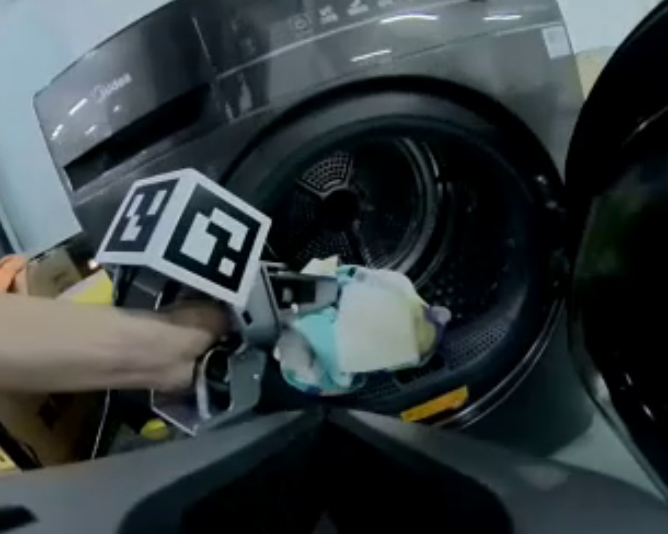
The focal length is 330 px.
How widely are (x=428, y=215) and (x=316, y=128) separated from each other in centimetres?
56.4

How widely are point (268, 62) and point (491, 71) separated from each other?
0.727 ft

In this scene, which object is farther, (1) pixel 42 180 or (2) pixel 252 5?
(1) pixel 42 180

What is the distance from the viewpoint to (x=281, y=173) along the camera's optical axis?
30.9cm

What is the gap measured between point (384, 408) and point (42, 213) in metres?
1.668

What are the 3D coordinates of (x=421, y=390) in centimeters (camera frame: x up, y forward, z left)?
(-17.2, 44.1, -12.1)

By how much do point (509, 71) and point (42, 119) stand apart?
0.497 m

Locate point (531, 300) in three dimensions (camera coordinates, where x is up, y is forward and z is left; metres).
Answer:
(-0.048, 0.414, -0.267)

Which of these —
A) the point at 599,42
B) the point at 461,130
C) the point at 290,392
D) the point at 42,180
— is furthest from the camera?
the point at 42,180

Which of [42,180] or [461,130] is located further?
[42,180]

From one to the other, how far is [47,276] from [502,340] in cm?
139.3

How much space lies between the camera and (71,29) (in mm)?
764

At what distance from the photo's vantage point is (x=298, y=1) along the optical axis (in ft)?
0.810

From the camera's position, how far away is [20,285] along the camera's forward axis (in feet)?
2.892

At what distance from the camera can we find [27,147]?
1.119 metres

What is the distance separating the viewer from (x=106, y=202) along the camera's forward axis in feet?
0.967

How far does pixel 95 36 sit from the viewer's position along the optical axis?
2.599ft

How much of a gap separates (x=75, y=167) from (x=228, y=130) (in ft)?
0.575

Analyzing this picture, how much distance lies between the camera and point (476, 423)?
17.47 inches

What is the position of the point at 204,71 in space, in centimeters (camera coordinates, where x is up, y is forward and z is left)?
(17.6, 26.1, 11.7)

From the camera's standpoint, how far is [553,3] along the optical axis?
0.904 feet

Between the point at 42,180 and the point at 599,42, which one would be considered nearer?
the point at 599,42

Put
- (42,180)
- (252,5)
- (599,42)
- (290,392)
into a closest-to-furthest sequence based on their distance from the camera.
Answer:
(252,5), (290,392), (599,42), (42,180)
